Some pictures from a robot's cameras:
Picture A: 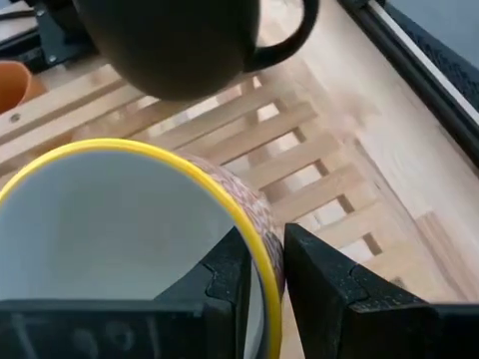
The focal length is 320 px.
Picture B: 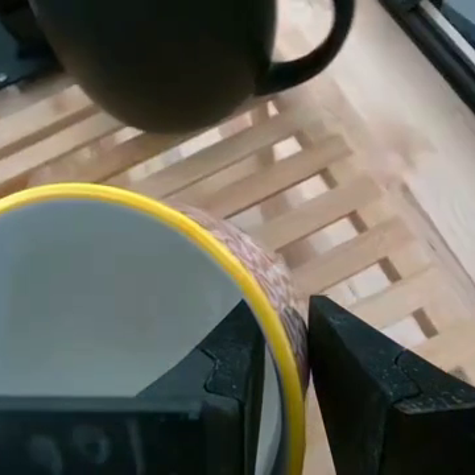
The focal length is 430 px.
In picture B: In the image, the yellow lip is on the left.
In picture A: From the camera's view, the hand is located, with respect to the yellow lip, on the right.
